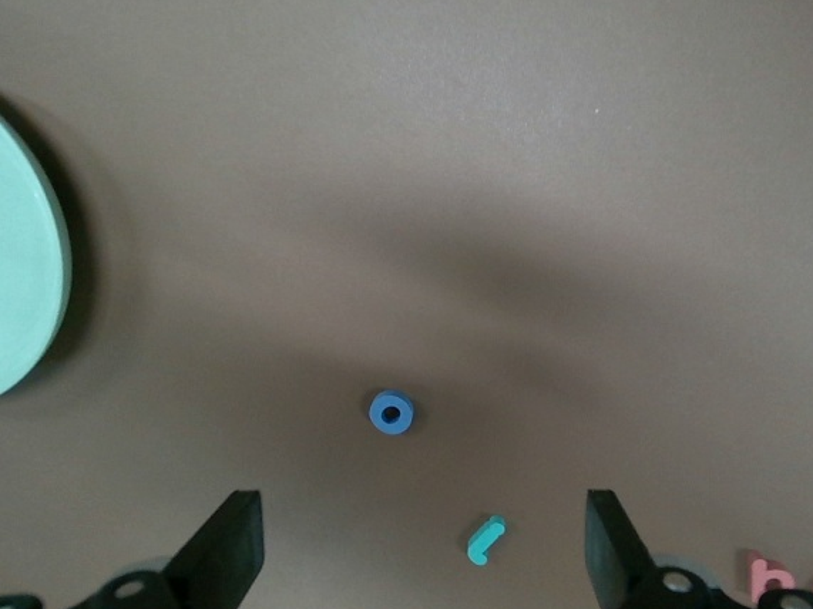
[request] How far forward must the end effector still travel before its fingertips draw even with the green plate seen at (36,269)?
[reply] About 15.2 centimetres
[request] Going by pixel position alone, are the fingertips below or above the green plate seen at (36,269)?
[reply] Below
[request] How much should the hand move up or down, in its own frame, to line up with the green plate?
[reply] Up by 6.3 centimetres
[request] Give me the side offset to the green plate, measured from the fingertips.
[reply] Left by 23.0 centimetres
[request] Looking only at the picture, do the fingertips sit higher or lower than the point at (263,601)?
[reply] Higher
